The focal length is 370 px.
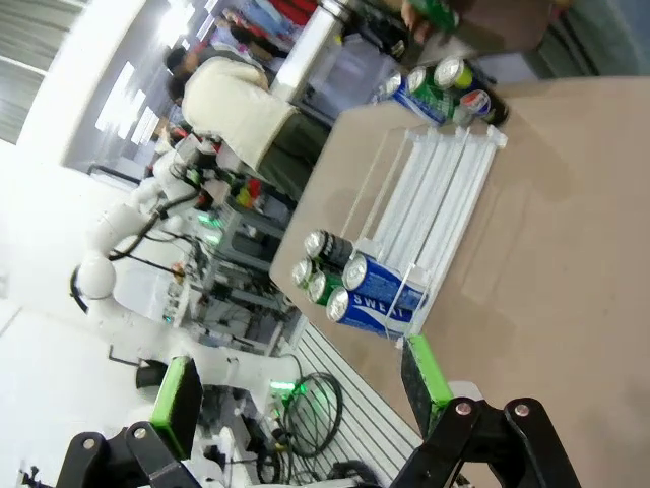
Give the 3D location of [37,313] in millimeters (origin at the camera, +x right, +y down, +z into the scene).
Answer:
(-3356, 702, 3319)

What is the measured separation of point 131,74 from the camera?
14.017ft

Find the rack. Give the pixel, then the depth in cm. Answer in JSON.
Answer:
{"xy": [437, 194], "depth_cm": 62.8}

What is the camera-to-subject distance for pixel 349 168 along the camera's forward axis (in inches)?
37.72

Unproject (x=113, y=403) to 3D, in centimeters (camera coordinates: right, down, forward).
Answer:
(-205.2, 144.6, 295.1)

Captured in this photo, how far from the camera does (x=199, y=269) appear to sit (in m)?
2.857

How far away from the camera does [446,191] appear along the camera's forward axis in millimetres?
609

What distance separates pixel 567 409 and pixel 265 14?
5.265m

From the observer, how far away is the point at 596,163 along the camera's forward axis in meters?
0.381

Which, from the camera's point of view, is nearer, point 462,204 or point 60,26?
point 462,204

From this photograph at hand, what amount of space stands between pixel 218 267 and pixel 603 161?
2.963 metres

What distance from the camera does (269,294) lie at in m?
2.923

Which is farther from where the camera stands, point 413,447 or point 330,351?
point 330,351

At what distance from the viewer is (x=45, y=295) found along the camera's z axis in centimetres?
349.3

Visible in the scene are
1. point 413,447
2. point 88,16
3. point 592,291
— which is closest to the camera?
point 592,291

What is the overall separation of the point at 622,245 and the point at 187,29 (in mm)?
6175

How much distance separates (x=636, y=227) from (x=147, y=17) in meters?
5.421

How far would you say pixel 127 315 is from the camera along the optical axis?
0.870m
